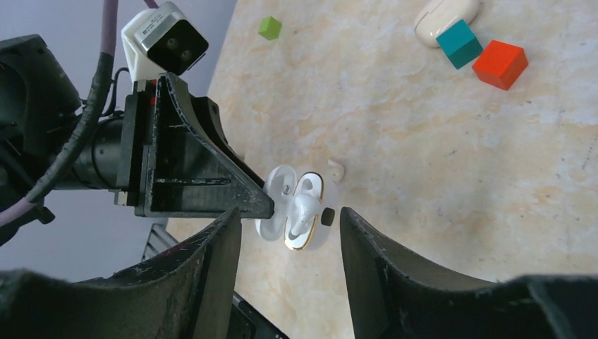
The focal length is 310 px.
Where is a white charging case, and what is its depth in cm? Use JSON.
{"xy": [304, 197], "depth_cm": 20.2}
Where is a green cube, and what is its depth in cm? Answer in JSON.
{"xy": [271, 26], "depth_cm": 49.0}
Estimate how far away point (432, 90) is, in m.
0.289
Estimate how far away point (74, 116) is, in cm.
23.4
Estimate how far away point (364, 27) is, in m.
0.372
